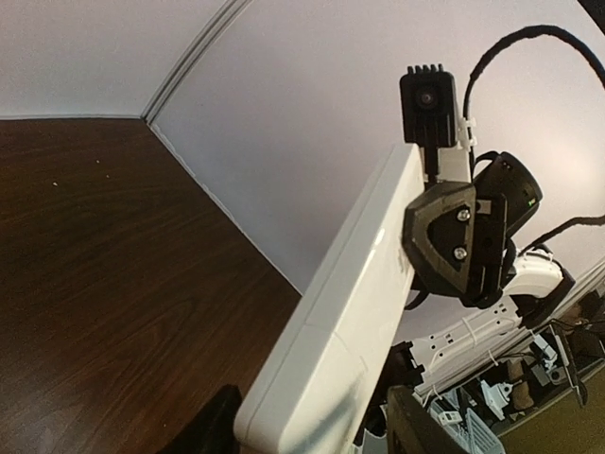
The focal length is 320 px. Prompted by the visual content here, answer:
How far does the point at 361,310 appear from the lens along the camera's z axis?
9.2 centimetres

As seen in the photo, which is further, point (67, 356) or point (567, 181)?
point (567, 181)

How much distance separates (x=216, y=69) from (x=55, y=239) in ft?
1.74

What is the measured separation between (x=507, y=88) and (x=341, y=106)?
35.2cm

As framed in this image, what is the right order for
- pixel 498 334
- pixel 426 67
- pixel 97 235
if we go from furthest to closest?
pixel 498 334 → pixel 97 235 → pixel 426 67

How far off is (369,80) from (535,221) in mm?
462

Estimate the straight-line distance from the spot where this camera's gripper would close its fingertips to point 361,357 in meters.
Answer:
0.02

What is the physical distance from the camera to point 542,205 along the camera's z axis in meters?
0.55

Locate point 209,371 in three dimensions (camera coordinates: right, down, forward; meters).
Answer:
(-0.130, 0.173, 0.371)

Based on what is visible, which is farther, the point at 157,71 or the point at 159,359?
the point at 157,71

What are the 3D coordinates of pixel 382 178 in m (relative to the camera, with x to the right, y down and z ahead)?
(0.028, -0.023, 0.121)

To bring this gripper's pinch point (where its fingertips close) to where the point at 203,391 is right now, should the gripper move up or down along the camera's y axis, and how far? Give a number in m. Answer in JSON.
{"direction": "down", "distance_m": 0.136}

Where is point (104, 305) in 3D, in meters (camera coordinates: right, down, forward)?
(-0.243, 0.081, 0.316)

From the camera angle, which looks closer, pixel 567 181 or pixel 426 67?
pixel 426 67

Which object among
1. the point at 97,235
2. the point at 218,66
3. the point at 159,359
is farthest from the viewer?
the point at 218,66

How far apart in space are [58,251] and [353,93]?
0.58 metres

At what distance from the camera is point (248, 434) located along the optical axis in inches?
2.51

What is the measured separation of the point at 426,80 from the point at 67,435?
0.40 meters

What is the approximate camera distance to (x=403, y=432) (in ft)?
0.23

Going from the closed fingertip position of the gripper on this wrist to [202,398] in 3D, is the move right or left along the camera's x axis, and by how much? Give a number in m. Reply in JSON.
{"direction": "left", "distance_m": 0.131}

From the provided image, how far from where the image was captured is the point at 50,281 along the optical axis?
0.27m

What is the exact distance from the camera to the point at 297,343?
79 mm

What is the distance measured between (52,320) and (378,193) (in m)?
0.34

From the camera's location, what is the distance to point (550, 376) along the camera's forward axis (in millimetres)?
642

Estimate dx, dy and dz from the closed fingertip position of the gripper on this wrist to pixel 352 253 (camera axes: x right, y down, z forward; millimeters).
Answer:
(12, -48, 3)

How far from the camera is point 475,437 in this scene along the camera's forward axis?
2.696 feet

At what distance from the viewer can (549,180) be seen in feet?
1.76
